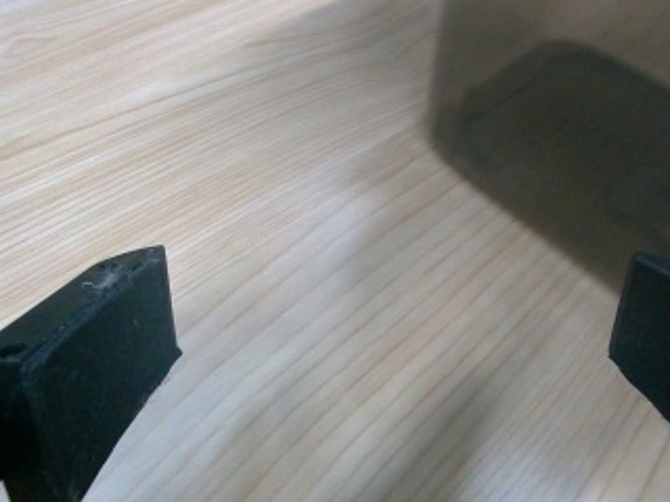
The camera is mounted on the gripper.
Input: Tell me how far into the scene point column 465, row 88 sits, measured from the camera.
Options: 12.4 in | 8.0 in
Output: 8.0 in
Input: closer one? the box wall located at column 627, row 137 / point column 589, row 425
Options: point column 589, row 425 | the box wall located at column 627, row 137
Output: point column 589, row 425
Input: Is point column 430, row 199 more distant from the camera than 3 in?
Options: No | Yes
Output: Yes
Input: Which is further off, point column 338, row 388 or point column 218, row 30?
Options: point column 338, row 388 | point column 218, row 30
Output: point column 218, row 30
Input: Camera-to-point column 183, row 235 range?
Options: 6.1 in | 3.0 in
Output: 6.1 in
